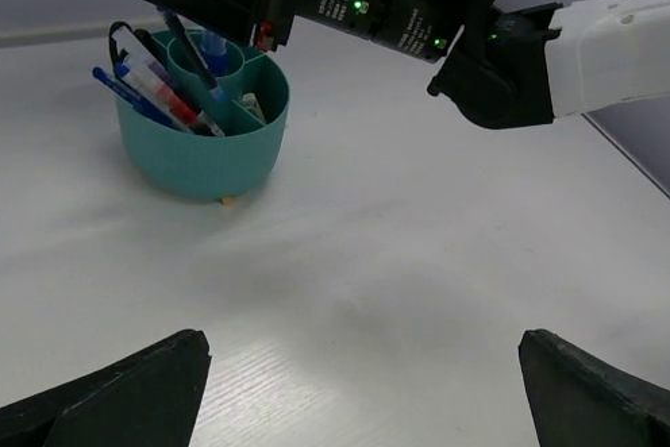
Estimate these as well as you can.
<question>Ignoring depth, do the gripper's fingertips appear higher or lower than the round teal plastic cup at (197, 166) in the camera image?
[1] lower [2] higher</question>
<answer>1</answer>
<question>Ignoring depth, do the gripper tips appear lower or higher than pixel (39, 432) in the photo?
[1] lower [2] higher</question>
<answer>2</answer>
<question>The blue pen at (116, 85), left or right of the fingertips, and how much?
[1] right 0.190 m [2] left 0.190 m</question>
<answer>2</answer>
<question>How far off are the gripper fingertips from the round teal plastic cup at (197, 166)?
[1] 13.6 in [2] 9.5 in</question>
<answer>1</answer>
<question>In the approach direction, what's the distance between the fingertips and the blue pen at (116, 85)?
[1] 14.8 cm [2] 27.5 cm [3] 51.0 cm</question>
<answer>2</answer>
